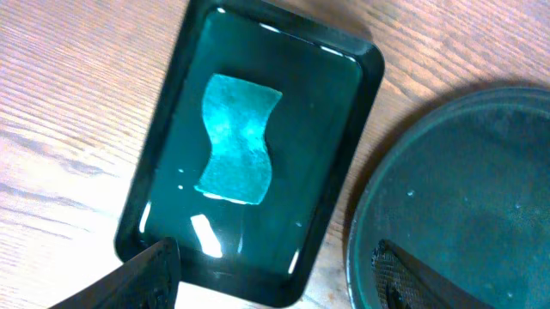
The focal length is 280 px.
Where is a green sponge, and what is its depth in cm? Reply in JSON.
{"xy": [239, 102], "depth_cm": 25.8}
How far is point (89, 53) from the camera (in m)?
0.274
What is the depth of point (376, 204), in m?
0.307
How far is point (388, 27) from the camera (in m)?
0.297
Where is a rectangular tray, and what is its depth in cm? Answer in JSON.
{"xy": [245, 41], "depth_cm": 28.3}
